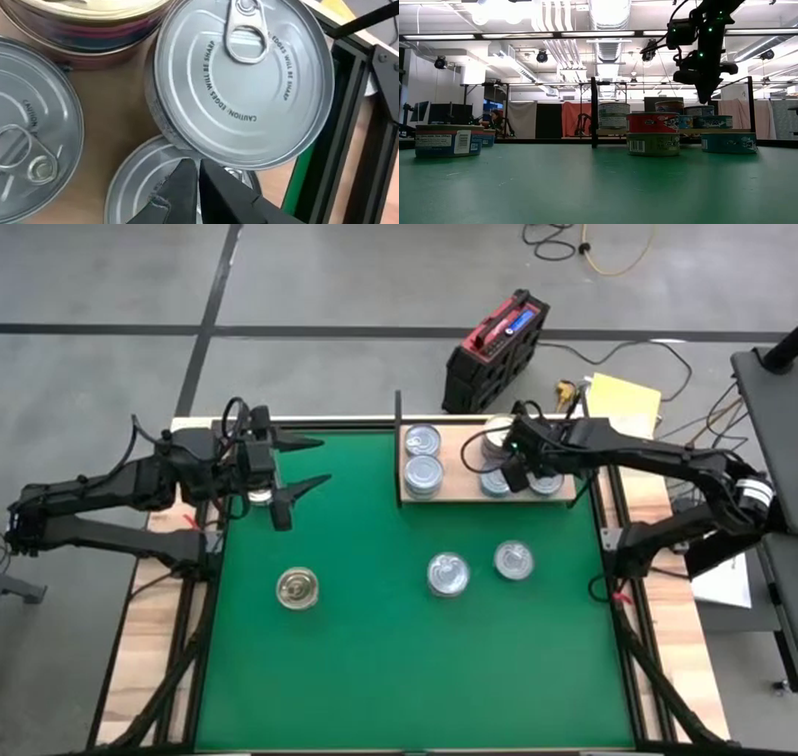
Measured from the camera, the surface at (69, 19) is 0.091 metres away.
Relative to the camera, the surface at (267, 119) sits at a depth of 0.133 metres.
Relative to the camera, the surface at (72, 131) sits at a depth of 0.133 metres.
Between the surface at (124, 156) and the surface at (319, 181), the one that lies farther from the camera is the surface at (319, 181).
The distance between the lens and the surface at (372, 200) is 0.271 metres.
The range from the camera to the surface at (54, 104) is 0.132 metres.
